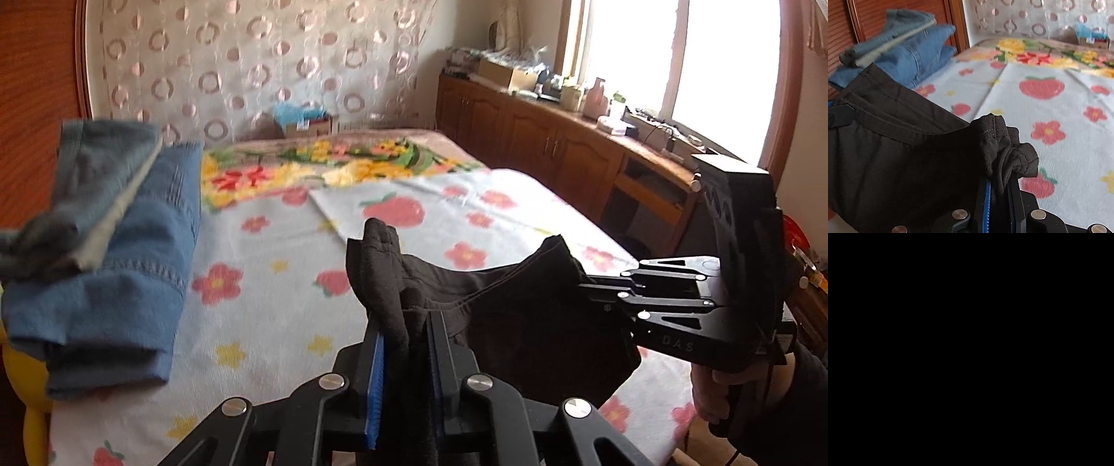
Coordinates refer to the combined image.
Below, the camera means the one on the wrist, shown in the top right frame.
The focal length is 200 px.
Input: Kindly provide the distance between the surface at [991, 0] and the surface at [1012, 178].
(1) 218.7 centimetres
(2) 391.9 centimetres
Output: 1
Input: Kindly provide the distance between the bed at pixel [1094, 133] and the surface at [1105, 190].
(1) 10.4 centimetres
(2) 6.5 centimetres
Output: 1
Input: Kindly provide the distance between the surface at [985, 224] and the surface at [1034, 73].
(1) 25.6 centimetres
(2) 40.1 centimetres
Output: 2
Input: Kindly provide the distance between the surface at [1067, 217] and the surface at [991, 19].
(1) 218.6 centimetres
(2) 127.1 centimetres
Output: 1
Input: Which of these two is further from the camera: the surface at [991, 0], the bed at pixel [1094, 133]?
(1) the bed at pixel [1094, 133]
(2) the surface at [991, 0]
Output: 2
